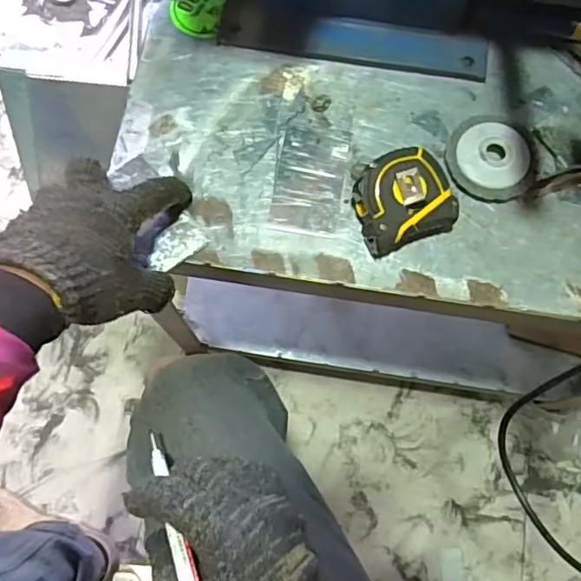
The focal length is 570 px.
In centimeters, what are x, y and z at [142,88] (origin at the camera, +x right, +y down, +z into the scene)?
(-13.0, -17.8, 50.4)

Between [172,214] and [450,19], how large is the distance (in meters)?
0.291

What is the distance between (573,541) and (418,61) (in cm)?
77.3

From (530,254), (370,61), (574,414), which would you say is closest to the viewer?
(530,254)

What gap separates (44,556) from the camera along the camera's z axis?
742 millimetres

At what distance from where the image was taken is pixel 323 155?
1.596 ft

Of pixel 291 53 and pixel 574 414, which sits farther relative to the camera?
pixel 574 414

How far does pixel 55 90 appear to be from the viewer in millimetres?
788

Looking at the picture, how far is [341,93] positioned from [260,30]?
0.089 meters

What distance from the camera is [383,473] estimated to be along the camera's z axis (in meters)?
0.926

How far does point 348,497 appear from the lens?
0.915m

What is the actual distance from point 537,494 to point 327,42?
0.755m

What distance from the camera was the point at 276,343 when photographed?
0.841 meters

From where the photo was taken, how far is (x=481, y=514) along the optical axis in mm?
915

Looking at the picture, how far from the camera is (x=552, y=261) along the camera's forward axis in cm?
46.4

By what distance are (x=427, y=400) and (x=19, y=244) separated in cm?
75.8

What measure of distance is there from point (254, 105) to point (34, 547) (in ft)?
2.035

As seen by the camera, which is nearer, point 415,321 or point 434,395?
point 415,321

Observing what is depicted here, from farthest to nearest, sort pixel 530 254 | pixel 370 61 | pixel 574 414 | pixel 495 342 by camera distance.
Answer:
pixel 574 414
pixel 495 342
pixel 370 61
pixel 530 254

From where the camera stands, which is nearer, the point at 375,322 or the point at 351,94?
the point at 351,94

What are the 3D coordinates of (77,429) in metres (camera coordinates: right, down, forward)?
(-0.350, 0.229, 0.945)

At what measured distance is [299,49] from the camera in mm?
511

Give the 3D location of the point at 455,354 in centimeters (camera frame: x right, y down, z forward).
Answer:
(24.2, 9.3, 84.1)
